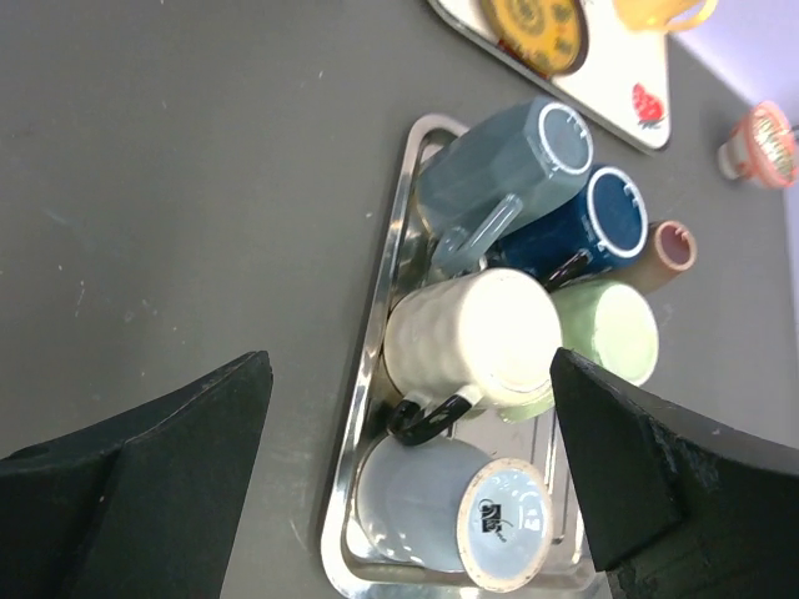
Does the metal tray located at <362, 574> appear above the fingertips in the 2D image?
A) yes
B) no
B) no
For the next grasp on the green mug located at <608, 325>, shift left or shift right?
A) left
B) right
B) right
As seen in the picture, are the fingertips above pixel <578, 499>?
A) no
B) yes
B) yes
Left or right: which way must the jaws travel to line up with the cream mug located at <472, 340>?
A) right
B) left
A) right
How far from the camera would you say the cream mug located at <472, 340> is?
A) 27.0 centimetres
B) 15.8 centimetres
A) 27.0 centimetres
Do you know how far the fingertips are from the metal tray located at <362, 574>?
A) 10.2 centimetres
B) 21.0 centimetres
B) 21.0 centimetres
